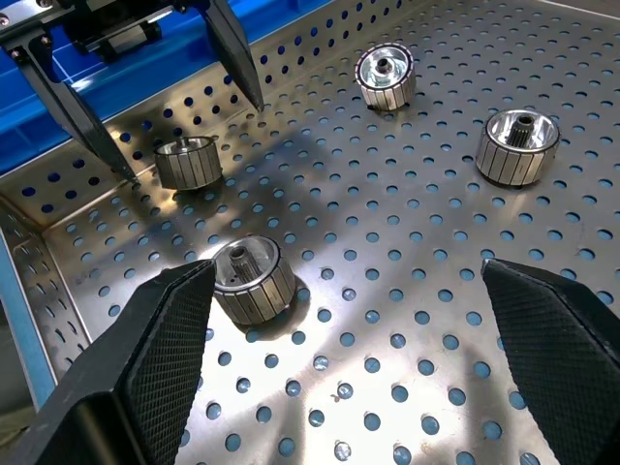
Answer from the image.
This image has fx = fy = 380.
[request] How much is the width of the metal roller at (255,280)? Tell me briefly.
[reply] Just about 34 mm.
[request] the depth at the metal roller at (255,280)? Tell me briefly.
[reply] Its depth is about 160 mm.
